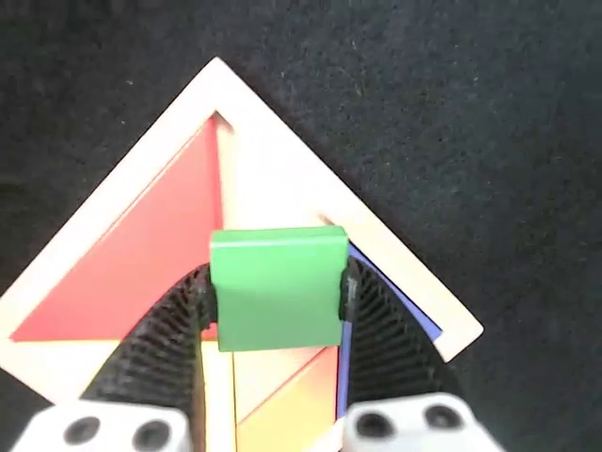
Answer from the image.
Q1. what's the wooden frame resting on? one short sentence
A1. The wooden frame is resting on a black surface.

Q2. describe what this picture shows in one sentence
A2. A gripper holds a green block above a light wooden puzzle frame with red, blue and yellow-orange pieces, on a black surface.

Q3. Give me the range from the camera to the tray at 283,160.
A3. 134 mm.

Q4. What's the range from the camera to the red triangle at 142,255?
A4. 138 mm.

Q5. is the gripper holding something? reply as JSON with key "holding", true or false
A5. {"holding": true}

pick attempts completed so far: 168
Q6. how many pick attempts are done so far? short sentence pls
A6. 168 pick attempts are done so far.

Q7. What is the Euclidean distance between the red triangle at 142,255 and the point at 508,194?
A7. 122 mm.

